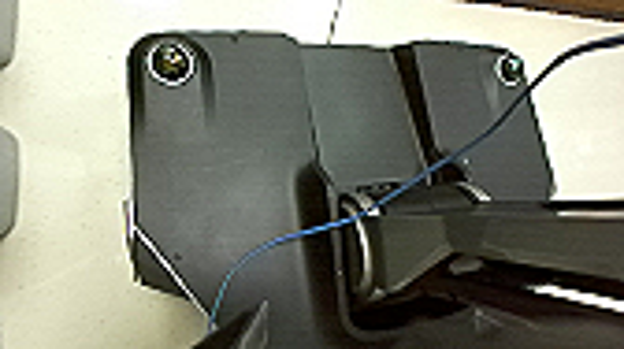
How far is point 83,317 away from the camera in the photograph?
610mm

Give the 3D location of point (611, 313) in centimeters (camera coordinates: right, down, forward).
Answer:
(19.6, 9.1, 22.1)

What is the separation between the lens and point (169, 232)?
38.6 cm

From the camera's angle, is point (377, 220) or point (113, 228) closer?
point (377, 220)

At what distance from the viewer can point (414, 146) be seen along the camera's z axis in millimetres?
543

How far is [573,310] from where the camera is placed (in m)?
0.23

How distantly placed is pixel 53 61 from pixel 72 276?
40.0 centimetres

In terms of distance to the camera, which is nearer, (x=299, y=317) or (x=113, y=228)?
(x=299, y=317)

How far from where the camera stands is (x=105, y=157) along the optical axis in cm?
63.7

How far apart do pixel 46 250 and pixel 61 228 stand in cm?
4.4

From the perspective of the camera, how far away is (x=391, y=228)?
0.33 metres

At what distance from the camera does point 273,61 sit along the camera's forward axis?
1.520 feet

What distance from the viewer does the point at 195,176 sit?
1.338 feet

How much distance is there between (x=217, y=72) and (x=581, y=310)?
0.43 metres

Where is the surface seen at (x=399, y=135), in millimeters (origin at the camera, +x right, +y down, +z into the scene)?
(140, -63, 539)

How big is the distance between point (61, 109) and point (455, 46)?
2.358 feet

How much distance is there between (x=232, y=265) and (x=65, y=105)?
0.49 meters

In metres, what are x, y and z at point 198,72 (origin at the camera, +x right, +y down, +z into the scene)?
(-0.144, -0.131, 0.430)

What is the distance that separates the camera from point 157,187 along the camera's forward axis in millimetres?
395

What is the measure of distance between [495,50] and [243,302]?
1.942 feet
